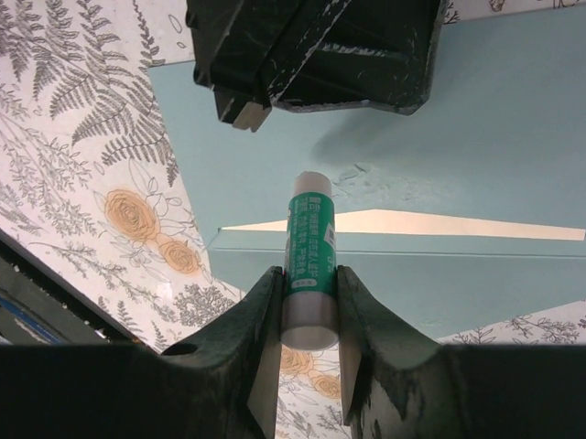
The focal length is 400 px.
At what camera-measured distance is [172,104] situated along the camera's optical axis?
211 millimetres

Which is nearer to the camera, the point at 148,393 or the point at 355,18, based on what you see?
the point at 148,393

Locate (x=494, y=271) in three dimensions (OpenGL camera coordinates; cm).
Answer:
(10.6, -2.7, -20.1)

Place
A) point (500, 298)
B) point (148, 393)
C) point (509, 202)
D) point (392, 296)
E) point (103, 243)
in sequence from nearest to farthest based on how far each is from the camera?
point (148, 393)
point (509, 202)
point (500, 298)
point (392, 296)
point (103, 243)

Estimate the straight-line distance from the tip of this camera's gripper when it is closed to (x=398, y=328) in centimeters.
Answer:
6.8

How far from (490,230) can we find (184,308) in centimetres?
21.9

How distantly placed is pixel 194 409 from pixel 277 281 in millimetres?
79

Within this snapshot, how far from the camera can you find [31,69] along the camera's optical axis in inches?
8.98

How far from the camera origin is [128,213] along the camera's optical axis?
26.5 centimetres

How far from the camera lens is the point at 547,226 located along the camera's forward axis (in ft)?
0.59

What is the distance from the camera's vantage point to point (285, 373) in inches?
12.00

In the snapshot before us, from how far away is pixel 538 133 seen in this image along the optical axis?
16.1 cm

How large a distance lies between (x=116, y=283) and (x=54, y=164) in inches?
3.91

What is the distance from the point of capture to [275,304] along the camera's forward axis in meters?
0.10

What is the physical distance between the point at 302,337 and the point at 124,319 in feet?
0.85

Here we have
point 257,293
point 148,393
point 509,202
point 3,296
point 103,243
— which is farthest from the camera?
point 3,296

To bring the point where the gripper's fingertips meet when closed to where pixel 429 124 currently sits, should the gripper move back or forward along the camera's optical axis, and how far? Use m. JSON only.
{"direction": "forward", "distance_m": 0.025}

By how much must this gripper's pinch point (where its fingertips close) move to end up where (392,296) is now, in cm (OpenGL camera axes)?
(5.2, -2.6, -8.2)

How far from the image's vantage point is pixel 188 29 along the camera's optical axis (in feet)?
0.61

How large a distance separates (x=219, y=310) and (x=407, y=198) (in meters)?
0.16

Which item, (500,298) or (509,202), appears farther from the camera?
(500,298)

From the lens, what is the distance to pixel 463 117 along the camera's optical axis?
0.17 meters

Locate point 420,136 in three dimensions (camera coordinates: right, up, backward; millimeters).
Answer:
(58, 38, -178)

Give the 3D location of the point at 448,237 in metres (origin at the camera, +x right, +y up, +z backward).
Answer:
(0.080, -0.009, -0.200)

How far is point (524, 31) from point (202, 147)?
0.519 ft

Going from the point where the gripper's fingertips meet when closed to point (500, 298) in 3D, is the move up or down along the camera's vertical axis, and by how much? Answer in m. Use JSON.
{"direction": "down", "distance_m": 0.023}

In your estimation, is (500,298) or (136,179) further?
(136,179)
